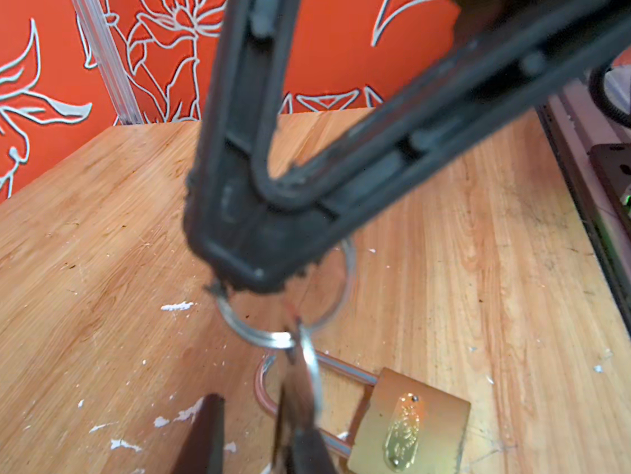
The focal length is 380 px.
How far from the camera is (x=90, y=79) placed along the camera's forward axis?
2.192 feet

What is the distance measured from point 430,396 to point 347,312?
0.080 m

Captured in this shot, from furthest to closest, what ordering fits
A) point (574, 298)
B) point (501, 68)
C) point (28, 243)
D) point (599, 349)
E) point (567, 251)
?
point (28, 243) → point (567, 251) → point (574, 298) → point (599, 349) → point (501, 68)

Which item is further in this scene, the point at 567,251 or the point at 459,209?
the point at 459,209

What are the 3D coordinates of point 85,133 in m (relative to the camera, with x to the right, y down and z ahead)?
(-0.458, -0.191, 0.669)

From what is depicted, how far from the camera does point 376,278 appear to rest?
0.309 meters

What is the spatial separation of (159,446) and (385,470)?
0.129m

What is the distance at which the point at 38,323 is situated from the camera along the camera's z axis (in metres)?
0.314

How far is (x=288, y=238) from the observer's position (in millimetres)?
56

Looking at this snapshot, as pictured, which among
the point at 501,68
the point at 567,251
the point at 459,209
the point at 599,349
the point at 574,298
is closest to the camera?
the point at 501,68

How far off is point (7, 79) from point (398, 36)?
62.4cm

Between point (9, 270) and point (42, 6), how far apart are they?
472 millimetres

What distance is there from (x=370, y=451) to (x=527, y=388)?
0.311 ft

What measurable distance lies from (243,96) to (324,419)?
0.714 feet

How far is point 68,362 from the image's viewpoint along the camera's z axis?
0.279 meters

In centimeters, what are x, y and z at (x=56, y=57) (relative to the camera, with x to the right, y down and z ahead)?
(-47.3, -30.7, 59.4)

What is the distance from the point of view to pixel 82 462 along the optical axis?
0.735ft

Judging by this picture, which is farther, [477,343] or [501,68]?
[477,343]

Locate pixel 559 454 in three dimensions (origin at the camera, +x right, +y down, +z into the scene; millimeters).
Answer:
(112, 94, 213)

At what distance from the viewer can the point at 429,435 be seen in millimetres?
208

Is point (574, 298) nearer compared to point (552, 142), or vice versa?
point (574, 298)

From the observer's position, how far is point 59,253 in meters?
0.389

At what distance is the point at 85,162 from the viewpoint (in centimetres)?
57.6
